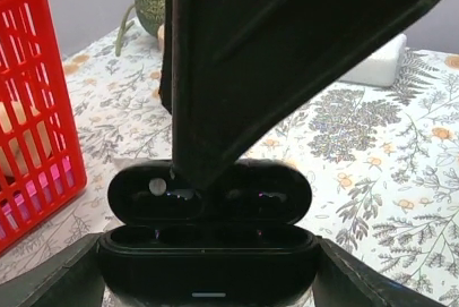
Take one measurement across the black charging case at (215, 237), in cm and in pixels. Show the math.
Actual size ≈ 6.5 cm
Opposite edges: (102, 237), (315, 237)
Apparent size = 315 − 102 = 213 px
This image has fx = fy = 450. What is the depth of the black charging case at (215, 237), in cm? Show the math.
Distance from the camera = focal length × actual size ÷ apparent size = 450 × 6.5 ÷ 213 = 13.7 cm
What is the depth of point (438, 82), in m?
0.577
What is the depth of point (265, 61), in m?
0.109
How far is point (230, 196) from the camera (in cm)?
13.6
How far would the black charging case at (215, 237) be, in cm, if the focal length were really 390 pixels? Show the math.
Distance from the camera = focal length × actual size ÷ apparent size = 390 × 6.5 ÷ 213 = 11.9 cm
